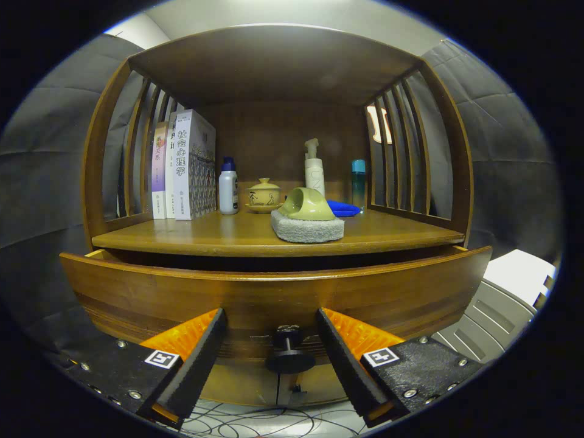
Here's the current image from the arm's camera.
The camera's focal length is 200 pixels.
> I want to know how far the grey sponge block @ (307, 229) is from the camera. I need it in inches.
Estimated at 7.9 in.
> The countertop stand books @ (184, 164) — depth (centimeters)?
Somewhere near 31.0 cm.
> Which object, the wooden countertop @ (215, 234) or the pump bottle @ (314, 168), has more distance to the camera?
It's the pump bottle.
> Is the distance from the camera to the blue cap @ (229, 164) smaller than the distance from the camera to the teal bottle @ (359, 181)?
yes
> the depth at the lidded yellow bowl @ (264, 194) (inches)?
Maybe 15.9 in.
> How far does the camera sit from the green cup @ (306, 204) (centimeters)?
Roughly 21.5 cm.
